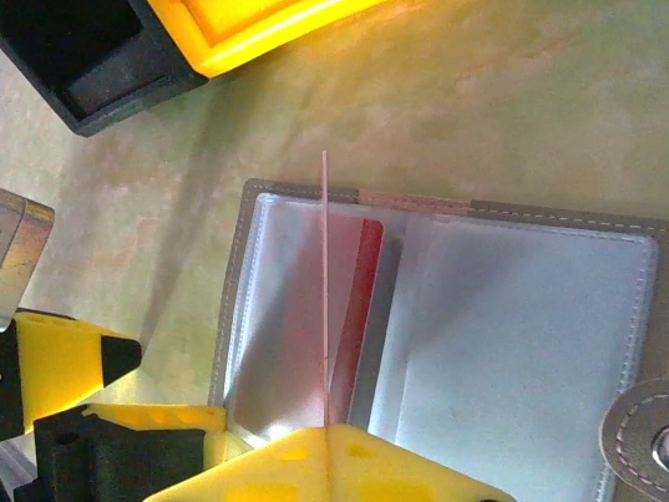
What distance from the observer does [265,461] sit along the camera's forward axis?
2.95 inches

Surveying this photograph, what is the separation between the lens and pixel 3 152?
465mm

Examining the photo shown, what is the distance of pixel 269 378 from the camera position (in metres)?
0.175

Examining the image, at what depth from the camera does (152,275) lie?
0.837 feet

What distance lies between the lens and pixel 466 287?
0.133m

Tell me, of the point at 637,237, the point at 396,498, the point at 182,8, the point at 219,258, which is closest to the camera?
the point at 396,498

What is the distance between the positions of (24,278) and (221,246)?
3.46 inches

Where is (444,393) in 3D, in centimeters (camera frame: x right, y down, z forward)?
(3.0, 3.9, 13.3)

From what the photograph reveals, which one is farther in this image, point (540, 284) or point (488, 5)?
point (488, 5)

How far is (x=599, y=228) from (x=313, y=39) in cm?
13.5

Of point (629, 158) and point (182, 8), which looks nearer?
point (629, 158)

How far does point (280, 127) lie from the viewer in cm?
20.5

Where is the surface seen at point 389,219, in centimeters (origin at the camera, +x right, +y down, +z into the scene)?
(1.7, -1.0, 15.3)

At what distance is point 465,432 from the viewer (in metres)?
0.128

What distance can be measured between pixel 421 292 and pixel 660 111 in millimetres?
73

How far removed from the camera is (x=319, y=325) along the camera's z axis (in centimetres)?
16.3

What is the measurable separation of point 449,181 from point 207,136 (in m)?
0.136
